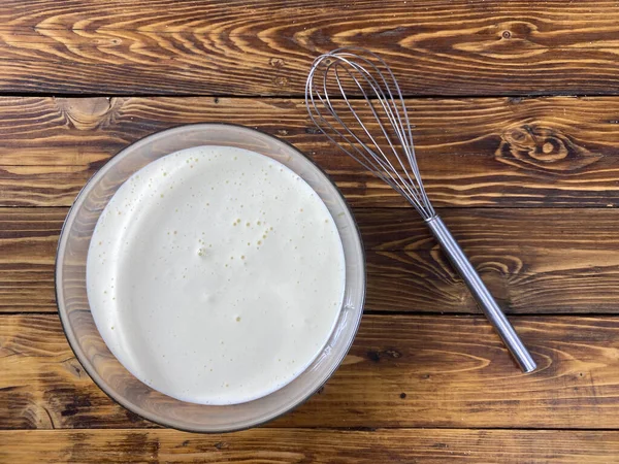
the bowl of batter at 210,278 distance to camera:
0.615 m
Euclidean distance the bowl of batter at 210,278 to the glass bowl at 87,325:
0.095 m
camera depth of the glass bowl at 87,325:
0.634 m
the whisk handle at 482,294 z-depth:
0.644 m
